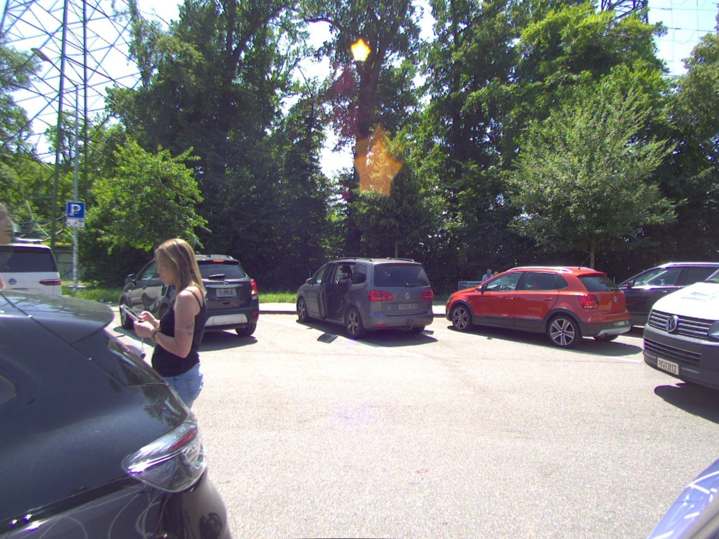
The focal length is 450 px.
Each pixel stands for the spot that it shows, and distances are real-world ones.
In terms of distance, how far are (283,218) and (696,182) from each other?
20.3 metres

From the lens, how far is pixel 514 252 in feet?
78.0

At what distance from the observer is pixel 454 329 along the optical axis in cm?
1046

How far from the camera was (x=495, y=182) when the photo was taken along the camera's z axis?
26077mm

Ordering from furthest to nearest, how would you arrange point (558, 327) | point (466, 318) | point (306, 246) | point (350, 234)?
1. point (306, 246)
2. point (350, 234)
3. point (466, 318)
4. point (558, 327)

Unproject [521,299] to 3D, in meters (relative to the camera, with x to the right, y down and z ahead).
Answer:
(3.28, 0.58, 9.17)

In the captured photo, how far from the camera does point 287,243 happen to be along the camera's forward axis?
28.6 metres

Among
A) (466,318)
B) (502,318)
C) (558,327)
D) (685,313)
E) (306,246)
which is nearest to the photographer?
(685,313)

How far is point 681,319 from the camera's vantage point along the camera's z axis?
508 centimetres

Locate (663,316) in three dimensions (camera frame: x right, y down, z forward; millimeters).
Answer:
(3576, 528, 5368)

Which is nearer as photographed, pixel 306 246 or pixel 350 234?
pixel 350 234

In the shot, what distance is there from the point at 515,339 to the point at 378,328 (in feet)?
9.07

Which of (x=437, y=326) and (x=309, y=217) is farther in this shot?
(x=309, y=217)

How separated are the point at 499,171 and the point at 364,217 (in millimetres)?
11705

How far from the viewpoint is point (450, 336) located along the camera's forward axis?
938 cm

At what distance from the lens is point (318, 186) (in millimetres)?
28413

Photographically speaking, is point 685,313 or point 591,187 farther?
point 591,187

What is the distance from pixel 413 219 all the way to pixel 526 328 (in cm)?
959

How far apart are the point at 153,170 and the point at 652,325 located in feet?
57.0

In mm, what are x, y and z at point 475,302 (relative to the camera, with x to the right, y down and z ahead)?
(2599, 699, 10096)

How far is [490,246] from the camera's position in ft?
83.0

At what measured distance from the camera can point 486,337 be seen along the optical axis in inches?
363

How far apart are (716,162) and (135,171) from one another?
26311 millimetres
